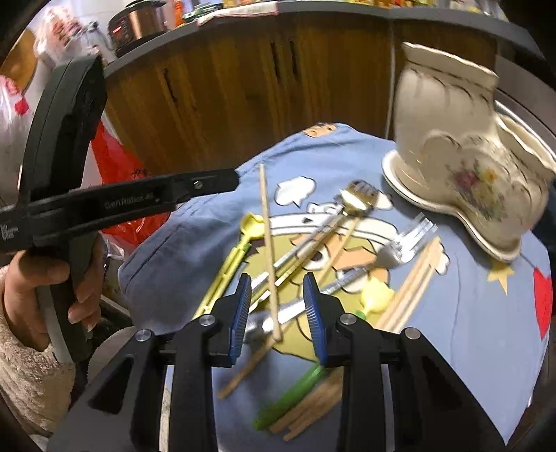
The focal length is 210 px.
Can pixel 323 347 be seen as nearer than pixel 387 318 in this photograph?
Yes

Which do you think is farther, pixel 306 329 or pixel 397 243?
pixel 397 243

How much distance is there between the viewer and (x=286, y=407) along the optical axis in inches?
3.87

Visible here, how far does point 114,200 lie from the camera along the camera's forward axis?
0.070 metres

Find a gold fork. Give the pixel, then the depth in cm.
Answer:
(358, 193), 18.4 cm

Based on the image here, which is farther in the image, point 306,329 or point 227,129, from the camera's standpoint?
point 227,129

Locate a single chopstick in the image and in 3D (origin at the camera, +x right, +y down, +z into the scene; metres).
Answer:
(266,226), at (-0.008, -0.001, 0.193)

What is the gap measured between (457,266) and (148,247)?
303mm

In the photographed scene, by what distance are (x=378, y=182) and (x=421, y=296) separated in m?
0.130

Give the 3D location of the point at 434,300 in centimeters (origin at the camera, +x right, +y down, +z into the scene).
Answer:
(12.4, 5.6, 12.5)

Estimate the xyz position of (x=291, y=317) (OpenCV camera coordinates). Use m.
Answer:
(0.011, 0.062, 0.141)

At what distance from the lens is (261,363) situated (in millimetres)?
122

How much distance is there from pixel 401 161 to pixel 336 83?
25.77 inches

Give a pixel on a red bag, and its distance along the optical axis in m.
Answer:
(115, 163), 0.583 m

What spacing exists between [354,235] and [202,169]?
89.5 centimetres

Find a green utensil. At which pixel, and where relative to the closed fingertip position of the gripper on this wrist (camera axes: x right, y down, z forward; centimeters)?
(288, 396), offset (0.7, 6.9, -2.6)

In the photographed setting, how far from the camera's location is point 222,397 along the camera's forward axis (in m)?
0.108

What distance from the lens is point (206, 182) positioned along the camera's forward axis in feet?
0.442

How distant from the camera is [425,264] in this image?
14.5cm

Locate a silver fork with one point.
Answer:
(414,236)

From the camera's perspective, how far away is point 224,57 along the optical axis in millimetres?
544

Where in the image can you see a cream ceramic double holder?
(448,115)

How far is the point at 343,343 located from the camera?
0.067m
